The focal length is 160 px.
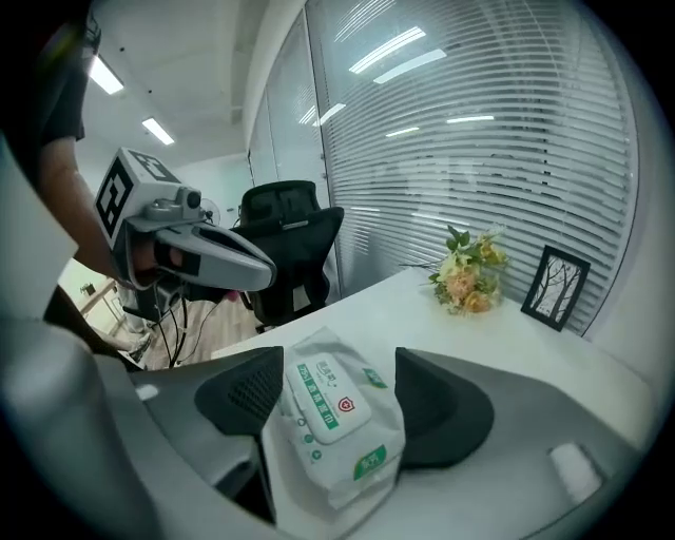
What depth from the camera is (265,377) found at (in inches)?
2.61

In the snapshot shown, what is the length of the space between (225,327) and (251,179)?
4070mm

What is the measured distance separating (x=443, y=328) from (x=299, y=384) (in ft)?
0.84

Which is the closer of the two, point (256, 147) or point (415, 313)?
point (415, 313)

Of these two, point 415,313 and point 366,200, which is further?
point 366,200

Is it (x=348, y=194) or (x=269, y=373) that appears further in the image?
(x=348, y=194)

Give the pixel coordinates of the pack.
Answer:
(338, 464)

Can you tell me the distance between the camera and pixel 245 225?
470 millimetres

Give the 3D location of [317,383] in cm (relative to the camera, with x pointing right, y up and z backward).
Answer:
(-2.2, -12.9, -15.7)

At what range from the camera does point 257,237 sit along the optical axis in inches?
19.97

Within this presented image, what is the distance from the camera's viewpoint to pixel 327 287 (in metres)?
1.04

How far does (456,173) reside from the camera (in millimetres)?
333

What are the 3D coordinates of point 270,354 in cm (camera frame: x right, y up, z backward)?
(-3.6, -4.7, -7.7)

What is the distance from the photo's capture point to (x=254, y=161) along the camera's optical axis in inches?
109.65

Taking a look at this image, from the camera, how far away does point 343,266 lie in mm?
1039

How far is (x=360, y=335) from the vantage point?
0.871ft

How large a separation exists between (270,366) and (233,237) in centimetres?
13.5

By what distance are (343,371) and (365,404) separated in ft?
0.15
